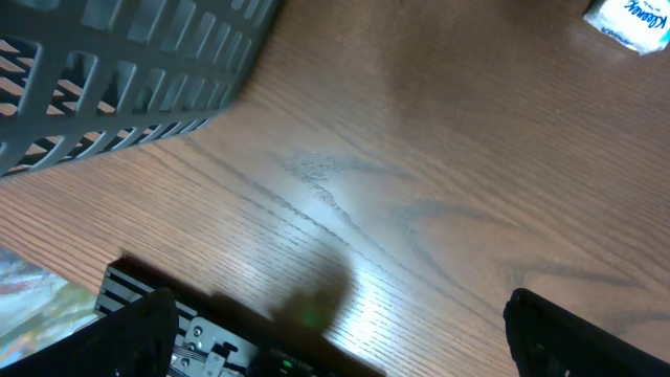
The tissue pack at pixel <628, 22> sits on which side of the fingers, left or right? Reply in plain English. Relative to the end effector, the tissue pack at pixel <628, 22> falls on the right.
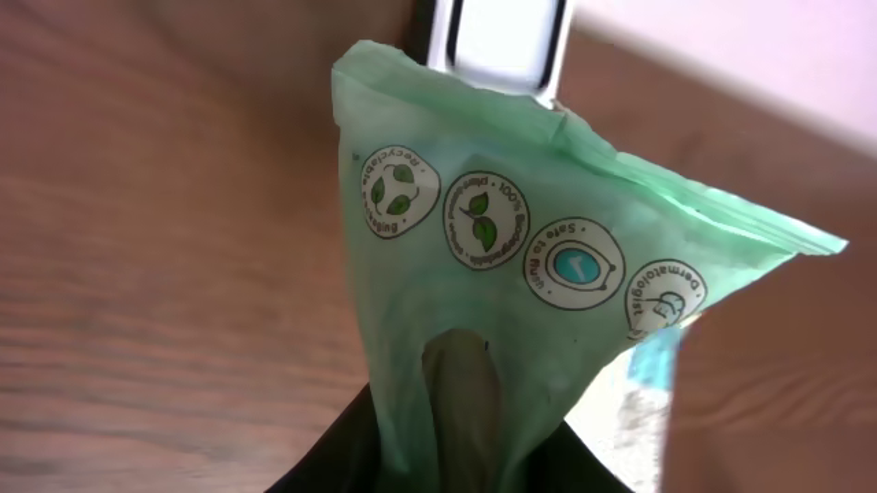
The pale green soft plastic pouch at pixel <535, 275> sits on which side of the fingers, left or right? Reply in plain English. Relative to the end effector, the pale green soft plastic pouch at pixel <535, 275> falls on the right.
